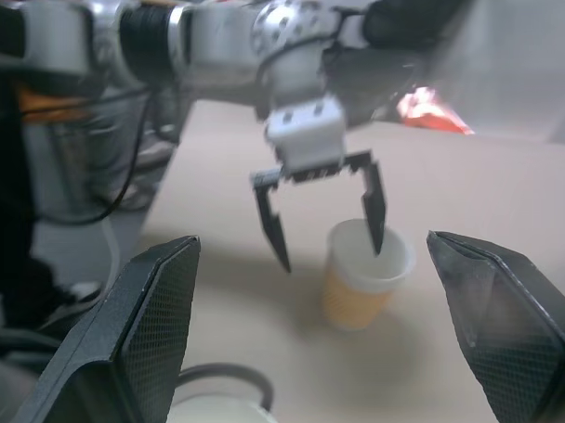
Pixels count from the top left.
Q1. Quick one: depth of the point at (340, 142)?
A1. 10.0 inches

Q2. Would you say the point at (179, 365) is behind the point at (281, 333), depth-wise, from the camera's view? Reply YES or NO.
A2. NO

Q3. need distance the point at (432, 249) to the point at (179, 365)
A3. 2.8 inches

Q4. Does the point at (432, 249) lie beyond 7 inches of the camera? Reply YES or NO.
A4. NO

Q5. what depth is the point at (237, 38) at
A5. 10.9 inches

